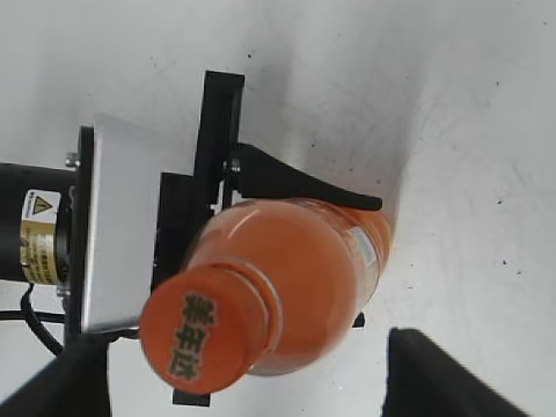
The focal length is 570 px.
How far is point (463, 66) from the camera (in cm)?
32.4
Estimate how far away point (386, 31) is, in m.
0.332
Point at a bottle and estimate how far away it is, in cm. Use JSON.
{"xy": [278, 277], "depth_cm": 15.9}
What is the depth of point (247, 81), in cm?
35.9
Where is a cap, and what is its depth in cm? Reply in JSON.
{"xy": [206, 317], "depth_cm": 13.2}
